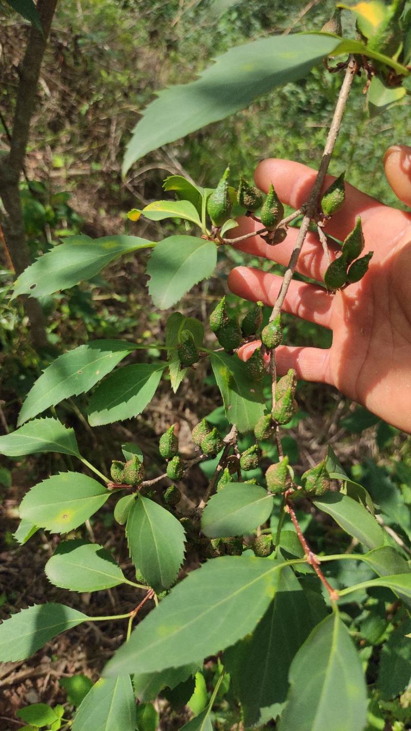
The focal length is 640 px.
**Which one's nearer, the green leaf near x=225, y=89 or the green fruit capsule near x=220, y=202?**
The green leaf

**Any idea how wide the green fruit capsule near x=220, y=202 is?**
About 0.4 in

